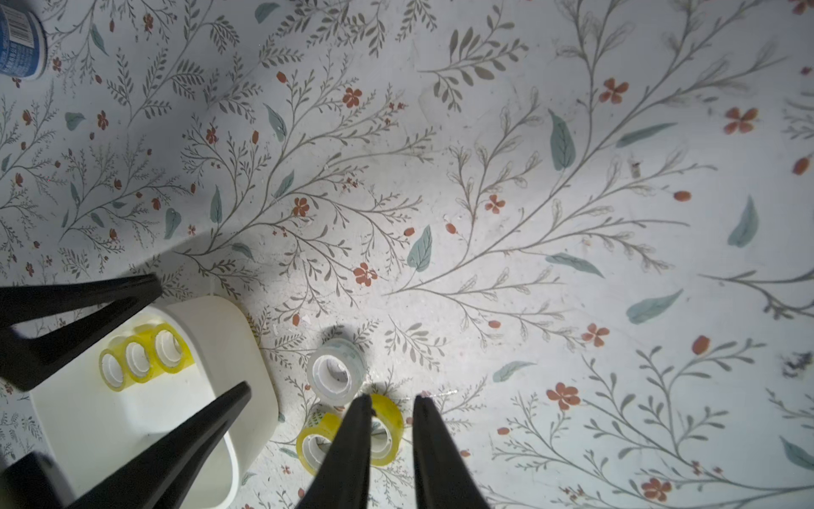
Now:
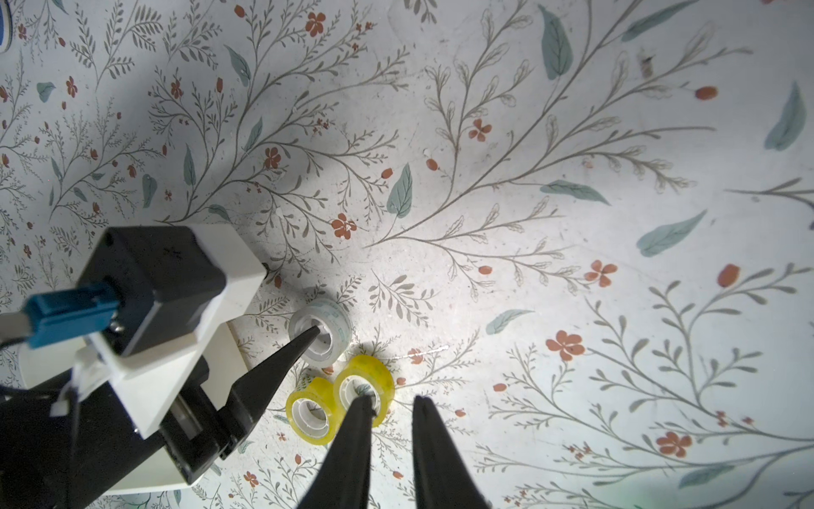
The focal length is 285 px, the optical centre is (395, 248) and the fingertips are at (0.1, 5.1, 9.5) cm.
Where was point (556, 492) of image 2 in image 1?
out of view
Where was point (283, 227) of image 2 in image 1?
[306, 270]
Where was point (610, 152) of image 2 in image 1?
[605, 234]
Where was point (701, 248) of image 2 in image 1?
[679, 320]
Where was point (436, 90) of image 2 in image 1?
[458, 166]
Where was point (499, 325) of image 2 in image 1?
[505, 374]
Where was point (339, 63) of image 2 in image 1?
[371, 133]
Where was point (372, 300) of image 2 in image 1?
[387, 343]
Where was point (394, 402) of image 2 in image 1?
[402, 440]
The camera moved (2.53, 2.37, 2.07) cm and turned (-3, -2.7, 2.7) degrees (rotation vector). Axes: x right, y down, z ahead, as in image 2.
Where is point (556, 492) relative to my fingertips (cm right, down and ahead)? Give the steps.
Same point in image 1: out of view, so can't triangulate
Depth ~ 19.9 cm
Right of the camera ~ 11.3 cm
Down from the camera ~ 15.9 cm
Offset = (right, down, depth) - fingertips = (11.3, 15.9, 19.9) - (0.1, 5.1, 9.5) = (11.2, 10.8, 10.4) cm
Between the fingers? no
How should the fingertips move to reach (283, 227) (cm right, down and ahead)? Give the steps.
Same point in image 1: (306, 270)
Lens distortion: small
With the camera's turn undone = (306, 270) rotated by (3, 2.7, -2.7) degrees = (322, 259)
Parallax in x = 322 - 283 = 39 px
Pixels from centre = 322 - 395 = -73 px
Depth = (focal length * move right - pixels from centre * move ahead) / parallax = (285 * 2.53 - (-73) * 2.07) / 39 = (721.05 - (-151.11)) / 39 = 872.16 / 39 = 22.4 cm
Right of the camera ~ -8.7 cm
Down from the camera ~ -1.5 cm
Offset = (right, down, depth) - fingertips = (-8.7, -1.5, 22.4) - (0.1, 5.1, 9.5) = (-8.8, -6.6, 12.9) cm
Between the fingers? no
